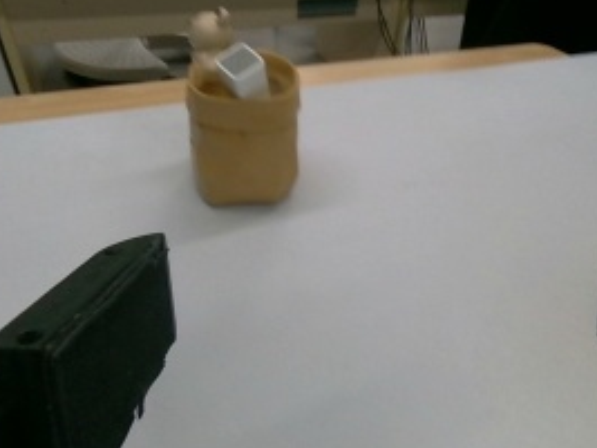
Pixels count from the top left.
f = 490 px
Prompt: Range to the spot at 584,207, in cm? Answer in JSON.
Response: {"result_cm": 33.7}

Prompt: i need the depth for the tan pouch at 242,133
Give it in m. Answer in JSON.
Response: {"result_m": 0.275}

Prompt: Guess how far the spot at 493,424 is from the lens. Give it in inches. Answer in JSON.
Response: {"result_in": 8.1}

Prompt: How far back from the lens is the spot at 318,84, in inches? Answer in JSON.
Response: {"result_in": 20.4}

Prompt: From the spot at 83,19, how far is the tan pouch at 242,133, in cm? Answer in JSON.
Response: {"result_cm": 124.4}

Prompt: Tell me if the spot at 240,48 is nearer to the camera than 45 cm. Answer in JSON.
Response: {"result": true}

